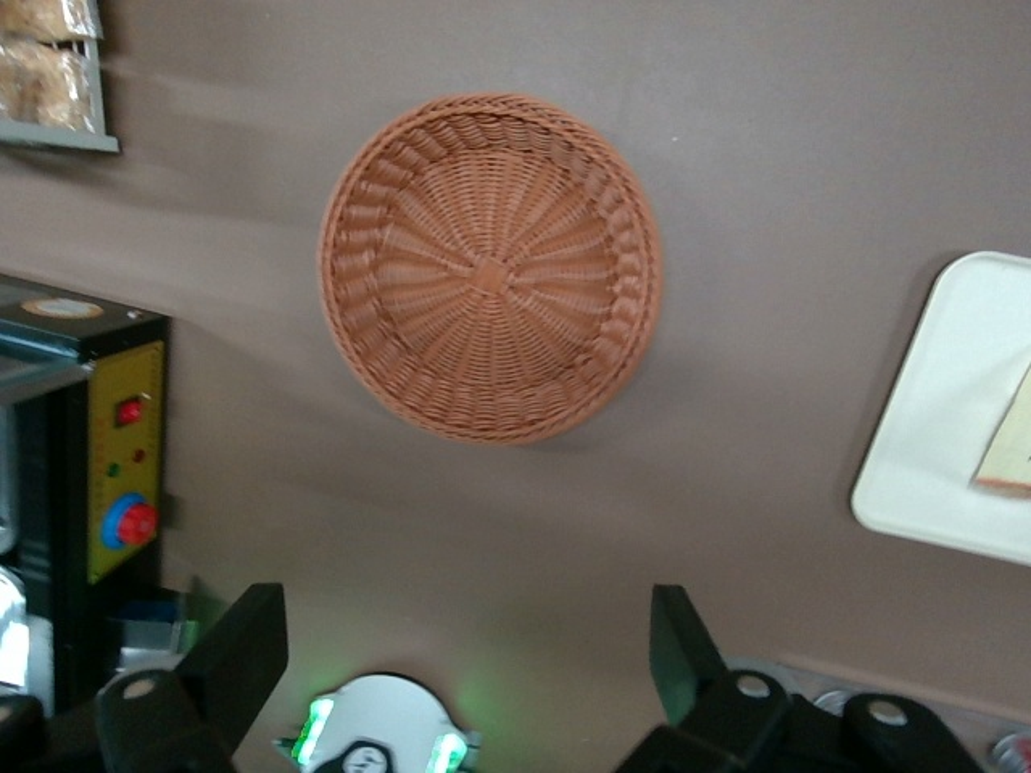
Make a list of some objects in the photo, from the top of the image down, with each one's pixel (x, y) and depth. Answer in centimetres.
- gray metal rack: [91, 49], 53.4 cm
- bread in plastic bag: [53, 90], 53.3 cm
- round wicker basket: [490, 263], 56.0 cm
- white plastic tray: [968, 355], 54.2 cm
- black and yellow machine: [82, 379], 52.2 cm

